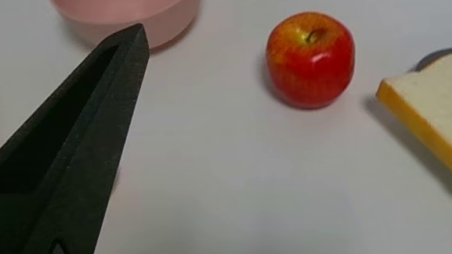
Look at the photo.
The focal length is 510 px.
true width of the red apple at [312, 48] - 7 cm
